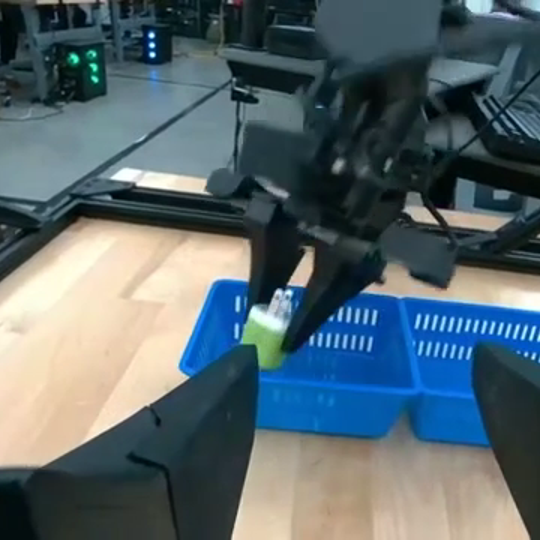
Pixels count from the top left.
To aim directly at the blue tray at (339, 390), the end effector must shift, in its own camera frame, down.
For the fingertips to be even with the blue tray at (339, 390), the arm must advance 6.4 inches.
